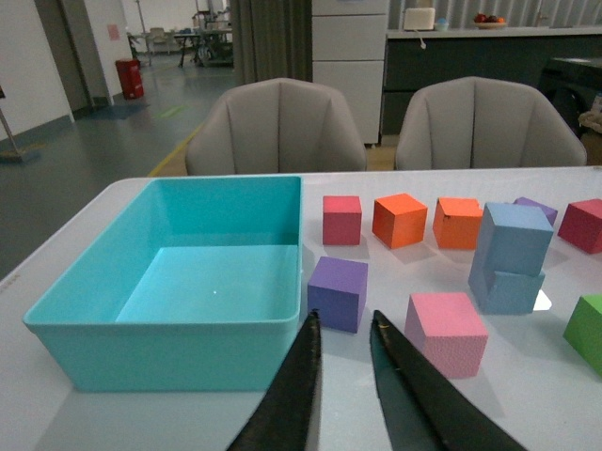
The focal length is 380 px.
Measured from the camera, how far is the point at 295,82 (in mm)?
1077

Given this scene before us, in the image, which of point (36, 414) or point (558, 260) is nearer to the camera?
point (36, 414)

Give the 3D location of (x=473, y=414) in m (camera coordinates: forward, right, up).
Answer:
(0.064, 0.030, -0.032)

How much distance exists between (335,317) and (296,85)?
2.696ft

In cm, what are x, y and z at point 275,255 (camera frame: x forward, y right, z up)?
(58.6, -3.9, -3.7)

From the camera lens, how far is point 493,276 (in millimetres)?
436

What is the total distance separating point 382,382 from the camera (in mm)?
85

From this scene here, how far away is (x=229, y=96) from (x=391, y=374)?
1.09m

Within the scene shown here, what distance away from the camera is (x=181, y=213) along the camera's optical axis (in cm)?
62.4

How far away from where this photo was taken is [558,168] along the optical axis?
34.34 inches

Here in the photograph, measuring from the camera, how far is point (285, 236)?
629 mm

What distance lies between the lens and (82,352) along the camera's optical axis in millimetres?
337

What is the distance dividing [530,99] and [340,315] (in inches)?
37.43

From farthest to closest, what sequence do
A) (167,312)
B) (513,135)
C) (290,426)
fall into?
1. (513,135)
2. (167,312)
3. (290,426)

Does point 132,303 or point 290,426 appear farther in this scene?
point 132,303

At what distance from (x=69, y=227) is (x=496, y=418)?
28.56 inches

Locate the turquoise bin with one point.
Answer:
(170, 347)

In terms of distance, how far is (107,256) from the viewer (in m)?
0.46
